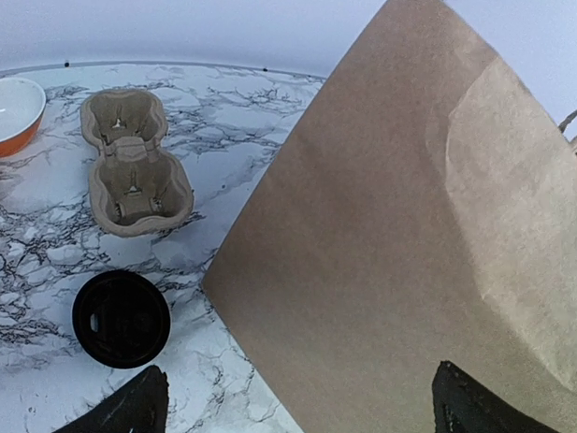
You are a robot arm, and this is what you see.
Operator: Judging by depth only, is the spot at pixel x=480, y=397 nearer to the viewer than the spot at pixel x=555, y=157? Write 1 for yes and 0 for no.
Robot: 1
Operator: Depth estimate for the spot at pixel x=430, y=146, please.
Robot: Roughly 4.9 inches.
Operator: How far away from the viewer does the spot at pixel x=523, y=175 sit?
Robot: Roughly 4.0 inches.
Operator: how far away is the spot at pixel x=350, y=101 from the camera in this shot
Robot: Roughly 5.7 inches.
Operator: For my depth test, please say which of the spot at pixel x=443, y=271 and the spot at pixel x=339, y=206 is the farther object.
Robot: The spot at pixel x=339, y=206.
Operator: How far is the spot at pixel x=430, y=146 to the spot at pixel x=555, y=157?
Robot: Roughly 2.2 inches.
